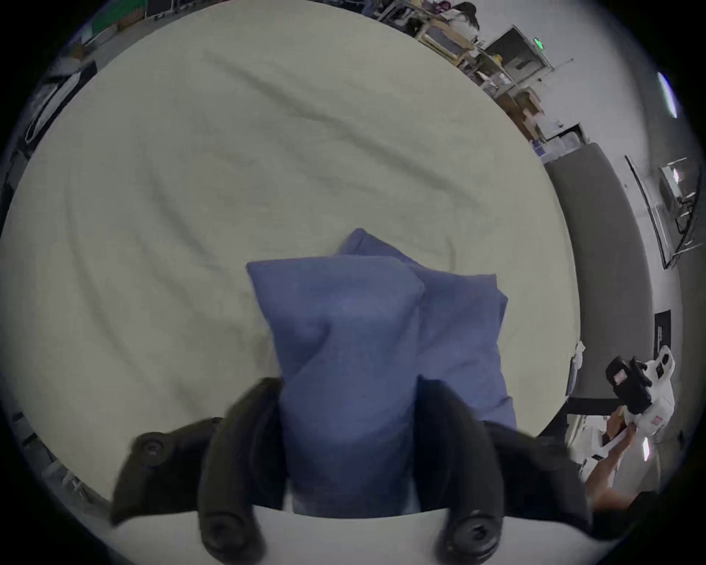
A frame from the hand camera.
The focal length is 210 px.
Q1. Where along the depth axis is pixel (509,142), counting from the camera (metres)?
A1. roughly 0.461 m

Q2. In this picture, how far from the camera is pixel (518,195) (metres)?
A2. roughly 0.382 m

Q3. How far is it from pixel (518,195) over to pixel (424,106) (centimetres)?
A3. roughly 30.8 cm

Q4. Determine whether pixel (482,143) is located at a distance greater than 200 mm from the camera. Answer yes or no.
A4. yes

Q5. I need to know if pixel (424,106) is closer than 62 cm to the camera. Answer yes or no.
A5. yes

